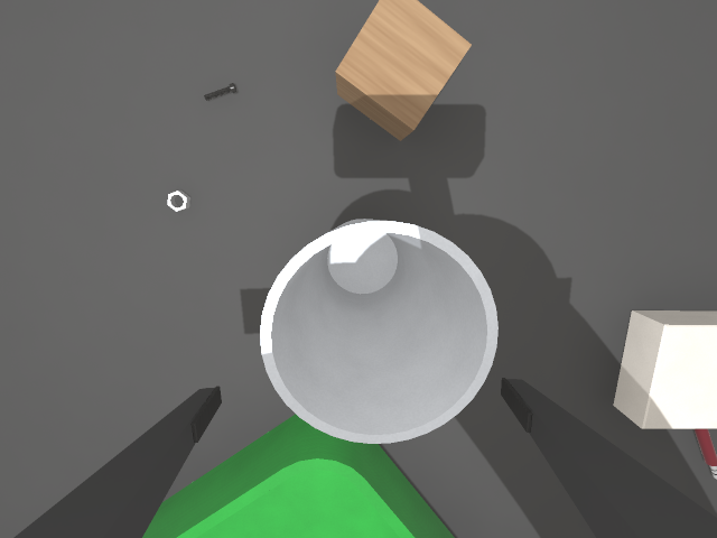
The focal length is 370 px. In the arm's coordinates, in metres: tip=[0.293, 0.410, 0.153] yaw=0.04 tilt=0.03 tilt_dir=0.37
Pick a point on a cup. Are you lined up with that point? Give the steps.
Cup: pixel (379, 332)
Going straight down, the gripper lands at: (356, 324)
Error right in the image ≈ 0.010 m
Error up in the image ≈ 0.000 m
Image right, in the arm's axes = (cos(yaw), sin(yaw)) = (cos(0.04), sin(0.04)) = (0.999, 0.040)
Image up, in the arm's axes = (-sin(yaw), cos(yaw)) = (-0.040, 0.999)
Move = error right × image right + error up × image up = 0.010 × (0.999, 0.040) + 0.000 × (-0.040, 0.999) = (0.010, 0.000) m
Goal = tip + move = (0.293, 0.410) + (0.010, 0.000) = (0.303, 0.410) m
Length of the move = √(0.010² + 0.000²) = 0.010 m
Lined up (within 0.02 m)? 0.010 < 0.02, so yes
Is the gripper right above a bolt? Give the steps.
Bolt: pixel (221, 92)
Going straight down, the gripper lands at: (356, 324)
Error right in the image ≈ -0.064 m
Error up in the image ≈ 0.112 m
Image right, in the arm's axes = (cos(yaw), sin(yaw)) = (cos(0.04), sin(0.04)) = (0.999, 0.040)
Image up, in the arm's axes = (-sin(yaw), cos(yaw)) = (-0.040, 0.999)
Move = error right × image right + error up × image up = -0.064 × (0.999, 0.040) + 0.112 × (-0.040, 0.999) = (-0.068, 0.109) m
Goal = tip + move = (0.293, 0.410) + (-0.068, 0.109) = (0.225, 0.519) m
Length of the move = √((-0.068)² + 0.109²) = 0.128 m
Lined up (within 0.02 m)? 0.128 ≥ 0.02, so no
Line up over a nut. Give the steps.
Nut: pixel (174, 204)
Going straight down, the gripper lands at: (356, 324)
Error right in the image ≈ -0.095 m
Error up in the image ≈ 0.057 m
Image right, in the arm's axes = (cos(yaw), sin(yaw)) = (cos(0.04), sin(0.04)) = (0.999, 0.040)
Image up, in the arm's axes = (-sin(yaw), cos(yaw)) = (-0.040, 0.999)
Move = error right × image right + error up × image up = -0.095 × (0.999, 0.040) + 0.057 × (-0.040, 0.999) = (-0.097, 0.053) m
Goal = tip + move = (0.293, 0.410) + (-0.097, 0.053) = (0.196, 0.463) m
Length of the move = √((-0.097)² + 0.053²) = 0.111 m
Lined up already (within 0.02 m)? 0.111 ≥ 0.02, so no
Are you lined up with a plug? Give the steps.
Plug: pixel (707, 450)
Going straight down, the gripper lands at: (356, 324)
Error right in the image ≈ 0.227 m
Error up in the image ≈ -0.111 m
Image right, in the arm's axes = (cos(yaw), sin(yaw)) = (cos(0.04), sin(0.04)) = (0.999, 0.040)
Image up, in the arm's axes = (-sin(yaw), cos(yaw)) = (-0.040, 0.999)
Move = error right × image right + error up × image up = 0.227 × (0.999, 0.040) + (-0.111) × (-0.040, 0.999) = (0.231, -0.102) m
Goal = tip + move = (0.293, 0.410) + (0.231, -0.102) = (0.524, 0.308) m
Length of the move = √(0.231² + (-0.102)²) = 0.253 m
Lined up (within 0.02 m)? 0.253 ≥ 0.02, so no
